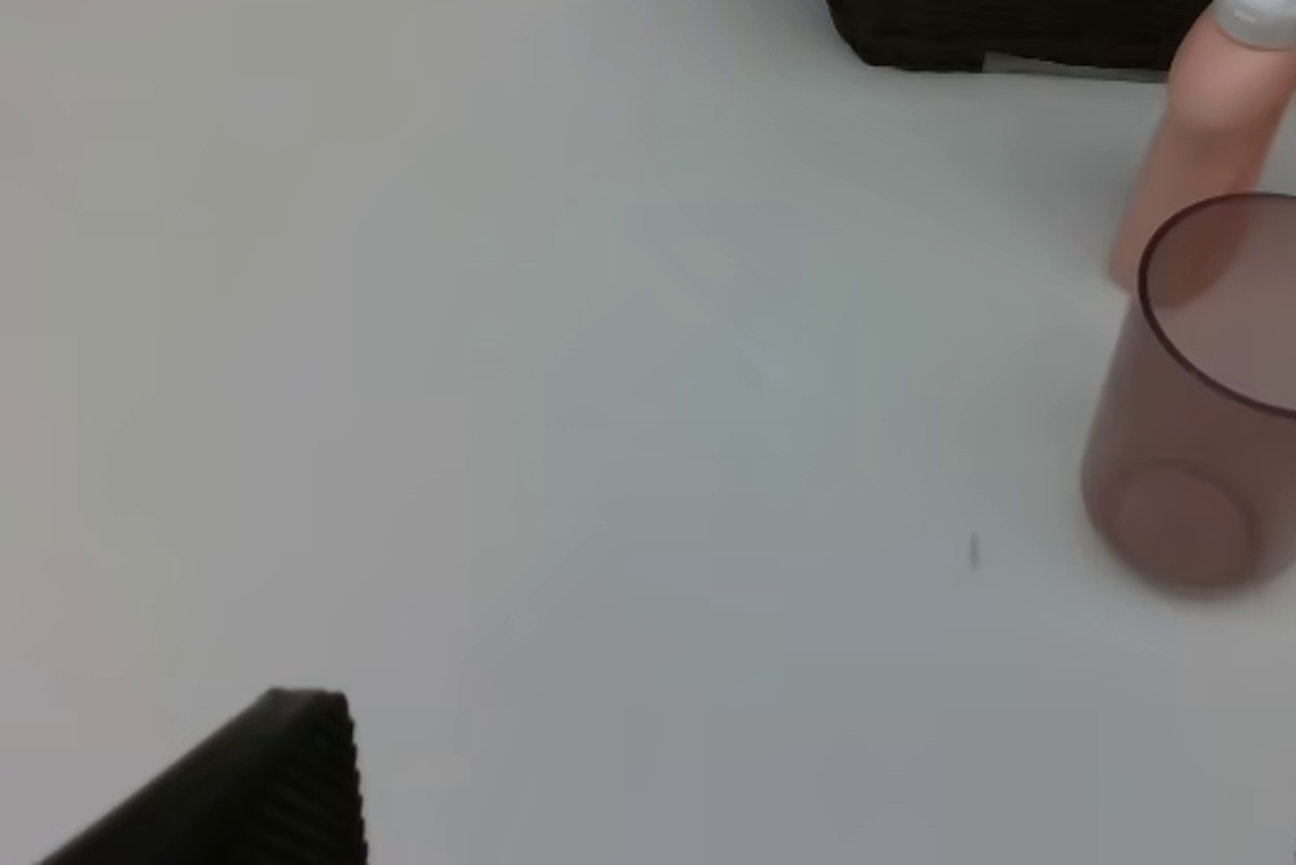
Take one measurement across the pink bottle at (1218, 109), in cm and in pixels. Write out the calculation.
True size ~ 3.4 cm
Opposite edges: (1168, 87), (1275, 135)
Apparent size = sqrt((1275 - 1168)**2 + (135 - 87)**2) = 117 px
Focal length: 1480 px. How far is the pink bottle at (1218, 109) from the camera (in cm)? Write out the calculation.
Distance = focal length * true size / apparent size = 1480 * 3.4 / 117 = 43.0 cm
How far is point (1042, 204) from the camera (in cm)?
49.5
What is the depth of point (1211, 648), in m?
0.40
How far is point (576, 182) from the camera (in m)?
0.49
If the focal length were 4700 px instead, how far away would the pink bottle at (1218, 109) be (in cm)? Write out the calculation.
Distance = focal length * true size / apparent size = 4700 * 3.4 / 117 = 136.6 cm
